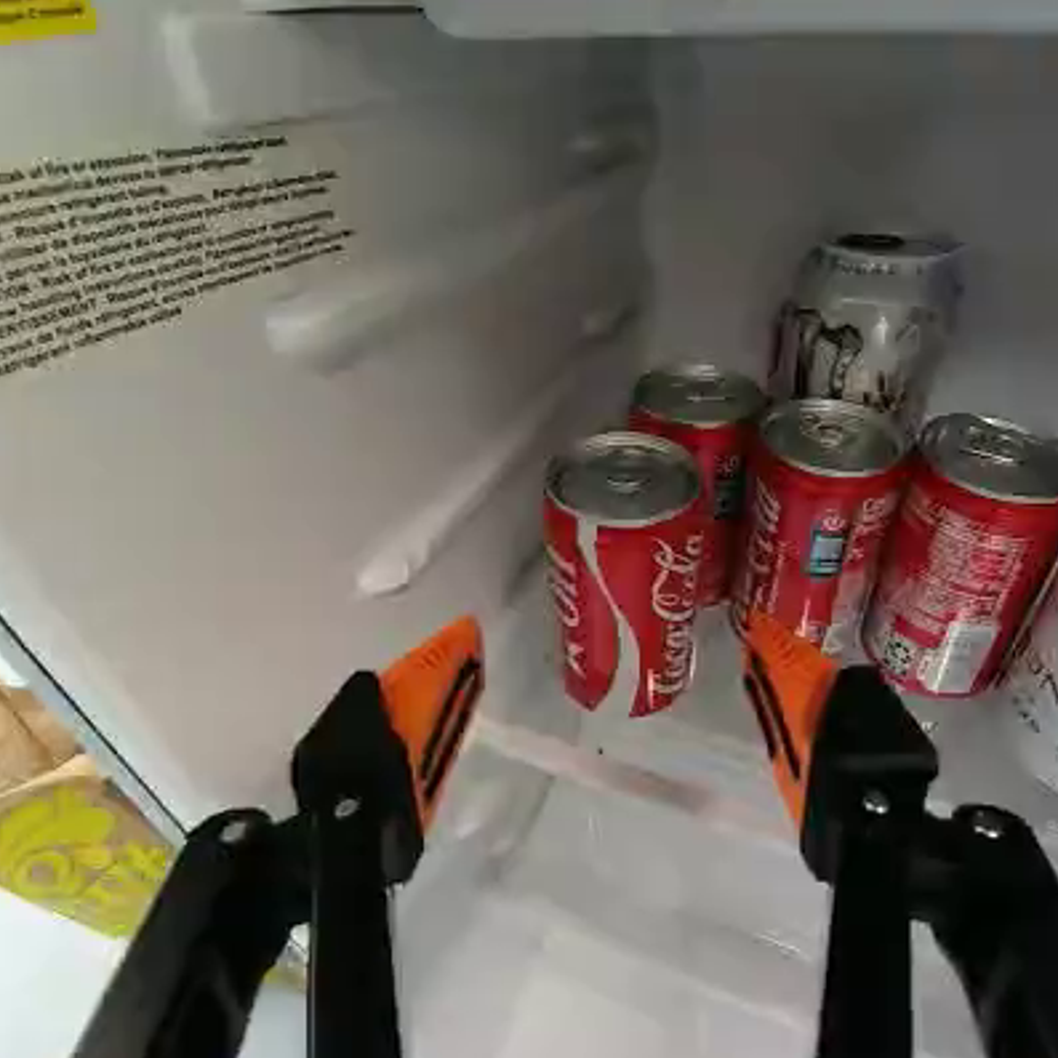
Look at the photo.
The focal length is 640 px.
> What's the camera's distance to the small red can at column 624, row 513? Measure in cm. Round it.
20 centimetres
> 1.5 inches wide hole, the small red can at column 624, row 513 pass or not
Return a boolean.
false
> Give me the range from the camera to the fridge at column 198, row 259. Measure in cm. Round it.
13 centimetres
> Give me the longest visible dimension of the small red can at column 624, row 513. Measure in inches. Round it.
4 inches
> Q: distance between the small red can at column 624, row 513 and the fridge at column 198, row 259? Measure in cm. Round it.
13 centimetres
